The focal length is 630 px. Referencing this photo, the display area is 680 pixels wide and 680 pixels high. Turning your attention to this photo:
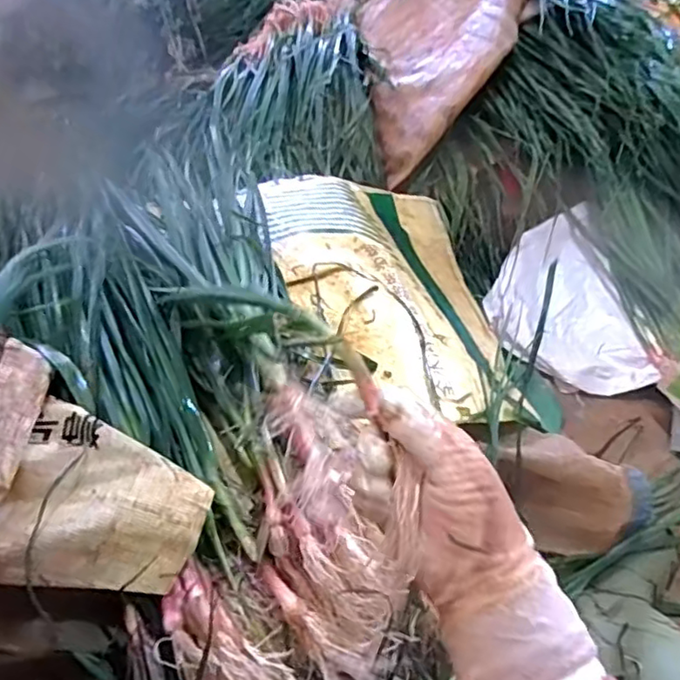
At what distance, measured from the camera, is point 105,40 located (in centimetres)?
131.2

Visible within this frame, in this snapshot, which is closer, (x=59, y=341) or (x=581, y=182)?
(x=59, y=341)

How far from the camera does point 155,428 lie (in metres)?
0.529

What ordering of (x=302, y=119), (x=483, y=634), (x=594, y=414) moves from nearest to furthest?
1. (x=483, y=634)
2. (x=594, y=414)
3. (x=302, y=119)

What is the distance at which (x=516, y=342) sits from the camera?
903mm

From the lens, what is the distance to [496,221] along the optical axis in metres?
0.978

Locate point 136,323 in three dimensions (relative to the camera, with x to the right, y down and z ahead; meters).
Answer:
(-0.187, -0.016, 0.588)

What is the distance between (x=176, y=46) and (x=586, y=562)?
1260 millimetres

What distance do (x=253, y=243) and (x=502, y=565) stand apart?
47.1 centimetres

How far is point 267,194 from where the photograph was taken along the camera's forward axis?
83.6 cm

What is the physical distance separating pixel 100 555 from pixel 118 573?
1.8cm

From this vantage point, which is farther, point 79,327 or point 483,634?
point 79,327

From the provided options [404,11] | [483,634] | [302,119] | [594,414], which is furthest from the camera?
[404,11]

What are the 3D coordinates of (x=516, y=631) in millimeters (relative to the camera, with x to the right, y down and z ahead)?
(78, 129, 273)

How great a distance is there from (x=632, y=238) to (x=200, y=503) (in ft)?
2.436

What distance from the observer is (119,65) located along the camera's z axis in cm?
129.5

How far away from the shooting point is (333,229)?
759mm

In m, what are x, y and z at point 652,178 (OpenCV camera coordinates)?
(0.459, -0.237, 0.900)

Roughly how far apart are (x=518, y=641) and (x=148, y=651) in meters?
0.292

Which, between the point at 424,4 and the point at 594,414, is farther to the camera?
the point at 424,4

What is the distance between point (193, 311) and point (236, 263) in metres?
0.071

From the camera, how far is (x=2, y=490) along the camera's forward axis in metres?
0.430

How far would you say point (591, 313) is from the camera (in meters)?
0.917
